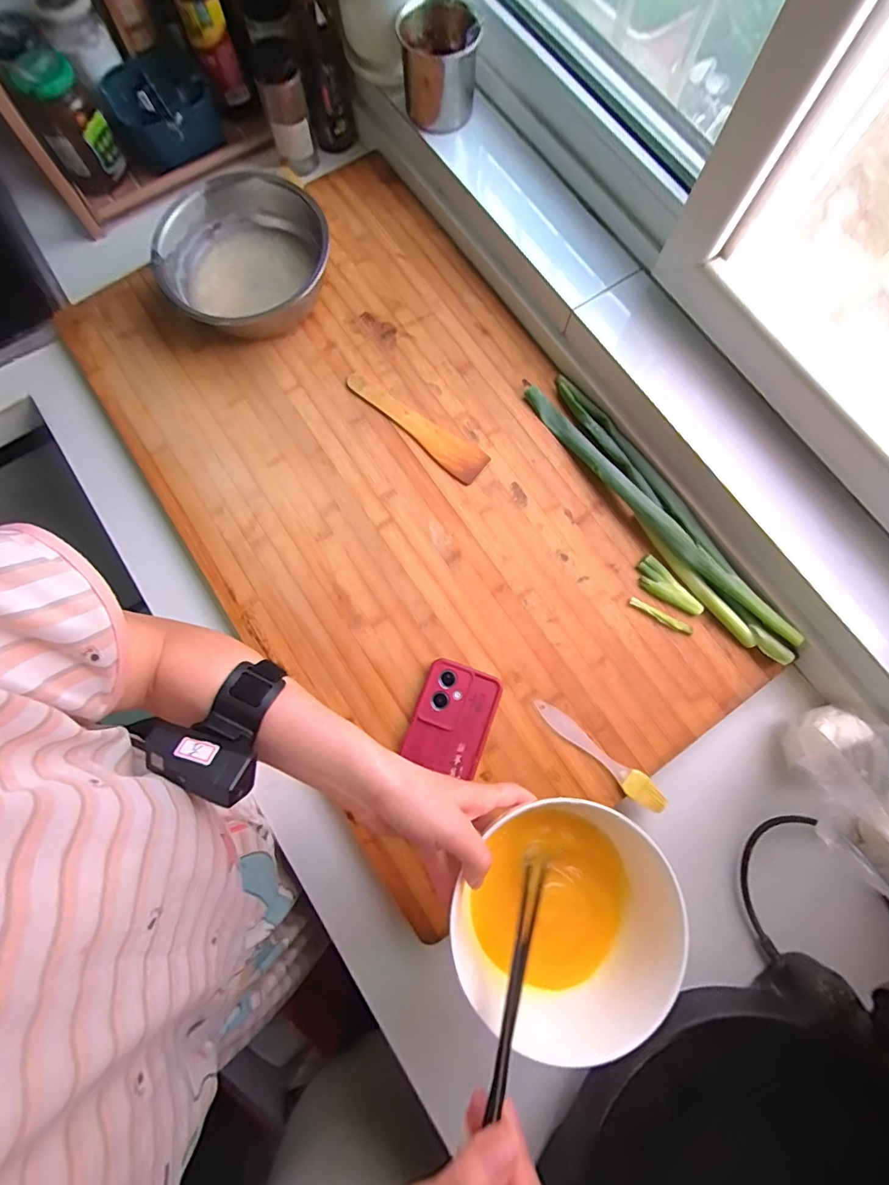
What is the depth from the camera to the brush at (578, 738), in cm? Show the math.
Opposite edges: (534, 706), (666, 805)
Physical size across the line of sight ≈ 16.9 cm
Size in the image = √((666 − 534)² + (805 − 706)²) = 165 px
Focal length ≈ 470 px
Distance from the camera = focal length × physical size / size in the image = 470 × 16.9 / 165 = 48.1 cm
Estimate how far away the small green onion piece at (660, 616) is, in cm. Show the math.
Opposite edges: (628, 600), (691, 633)
Physical size across the line of sight ≈ 7.9 cm
Size in the image = √((691 − 628)² + (633 − 600)²) = 71 px
Distance from the camera = focal length × physical size / size in the image = 470 × 7.9 / 71 = 52.3 cm
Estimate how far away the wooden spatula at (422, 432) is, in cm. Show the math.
Opposite edges: (352, 374), (478, 475)
Physical size across the line of sight ≈ 19.2 cm
Size in the image = √((478 − 352)² + (475 − 374)²) = 161 px
Distance from the camera = focal length × physical size / size in the image = 470 × 19.2 / 161 = 56.0 cm
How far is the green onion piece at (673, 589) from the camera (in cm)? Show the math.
Opposite edges: (642, 558), (699, 615)
Physical size across the line of sight ≈ 9.0 cm
Size in the image = √((699 − 642)² + (615 − 558)²) = 81 px
Distance from the camera = focal length × physical size / size in the image = 470 × 9.0 / 81 = 52.2 cm
